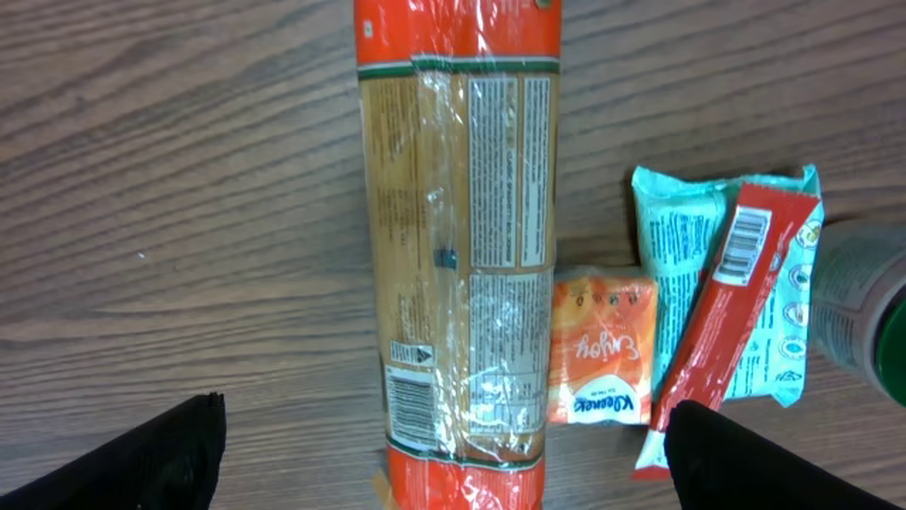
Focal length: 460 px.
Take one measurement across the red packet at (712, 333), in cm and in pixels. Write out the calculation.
Actual size: about 15.5 cm
Opposite edges: (642, 478), (782, 190)
Size in the image = sqrt((782 - 642)^2 + (478 - 190)^2) = 320 px
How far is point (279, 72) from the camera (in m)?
0.21
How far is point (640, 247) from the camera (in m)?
0.21
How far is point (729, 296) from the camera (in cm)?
19.7
